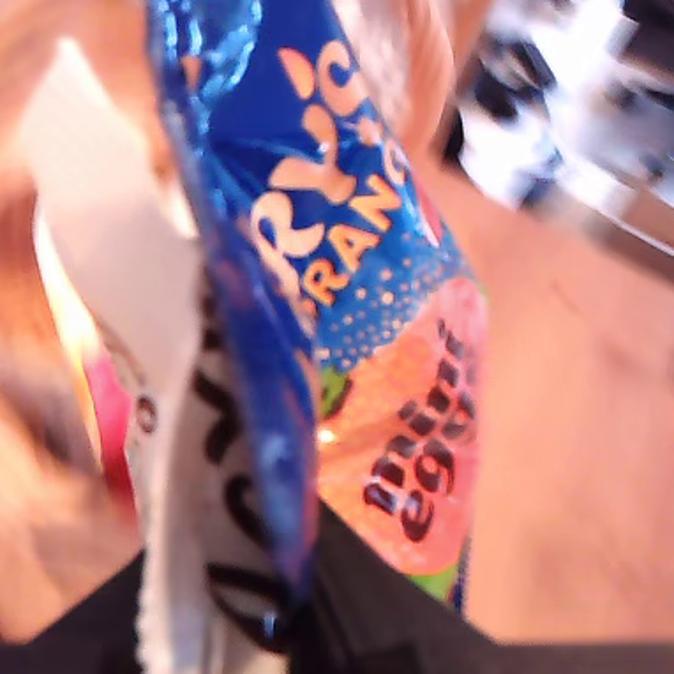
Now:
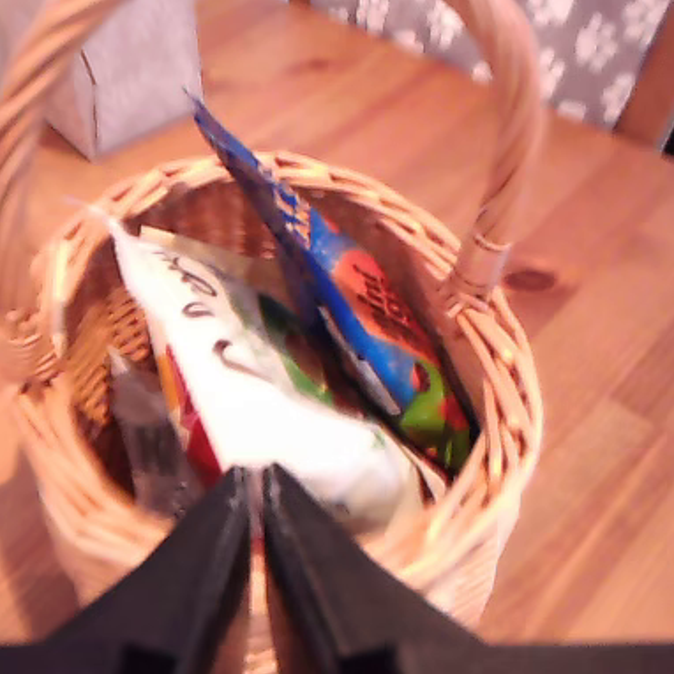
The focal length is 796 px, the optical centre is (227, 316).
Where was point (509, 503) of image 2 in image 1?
hidden
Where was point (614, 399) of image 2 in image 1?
hidden
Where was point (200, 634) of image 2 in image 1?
on the gripper
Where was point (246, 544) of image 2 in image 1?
on the gripper
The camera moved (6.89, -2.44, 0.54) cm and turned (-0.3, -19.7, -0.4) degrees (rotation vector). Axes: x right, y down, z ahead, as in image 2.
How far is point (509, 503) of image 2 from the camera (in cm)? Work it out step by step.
In image 1: hidden, so can't triangulate
Estimated depth ≈ 23.7 cm
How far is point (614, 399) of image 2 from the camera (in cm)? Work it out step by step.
In image 1: hidden, so can't triangulate
Estimated depth ≈ 40.2 cm
